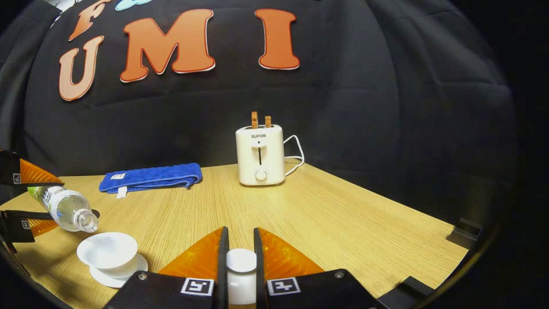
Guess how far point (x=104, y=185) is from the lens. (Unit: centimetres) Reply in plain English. The depth is 42.9 centimeters.
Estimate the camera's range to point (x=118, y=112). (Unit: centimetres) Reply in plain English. It's 55.1 centimeters away.
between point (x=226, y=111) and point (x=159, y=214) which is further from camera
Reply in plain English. Farther: point (x=226, y=111)
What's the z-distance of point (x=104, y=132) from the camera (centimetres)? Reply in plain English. It's roughly 54.5 centimeters from the lens.
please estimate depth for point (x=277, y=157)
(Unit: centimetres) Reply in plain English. I'd say 53.0 centimeters.
